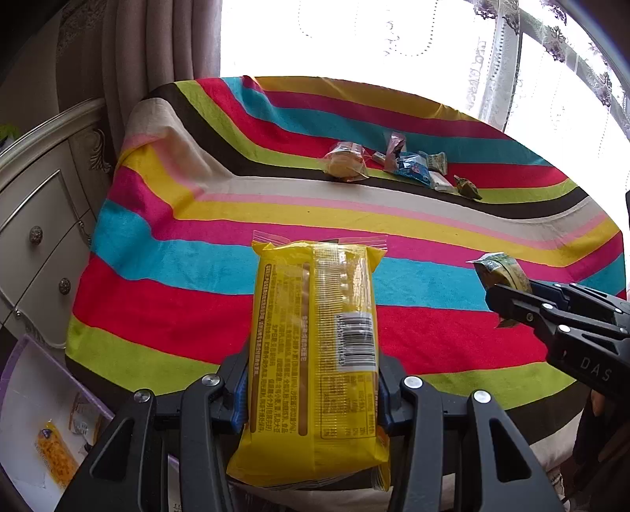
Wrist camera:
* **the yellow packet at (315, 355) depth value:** 83 mm
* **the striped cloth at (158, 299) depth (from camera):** 196 mm
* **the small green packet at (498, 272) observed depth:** 128 mm
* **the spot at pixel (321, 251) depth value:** 110 mm
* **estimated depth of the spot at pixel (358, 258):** 106 mm
